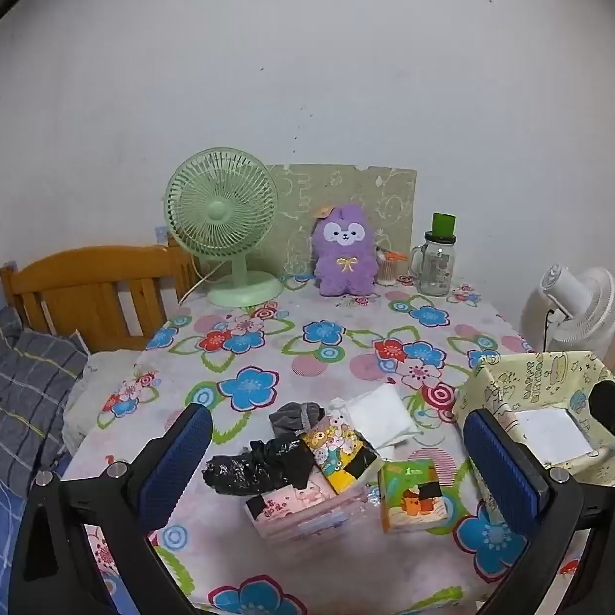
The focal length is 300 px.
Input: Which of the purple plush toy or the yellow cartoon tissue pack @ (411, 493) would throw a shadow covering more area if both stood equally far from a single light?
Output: the purple plush toy
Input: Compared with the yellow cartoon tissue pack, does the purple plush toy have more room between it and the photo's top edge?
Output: no
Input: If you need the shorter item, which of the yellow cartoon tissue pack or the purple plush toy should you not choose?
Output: the purple plush toy
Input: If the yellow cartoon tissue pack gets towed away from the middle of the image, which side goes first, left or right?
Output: right
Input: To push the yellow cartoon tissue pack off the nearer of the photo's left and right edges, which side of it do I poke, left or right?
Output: left
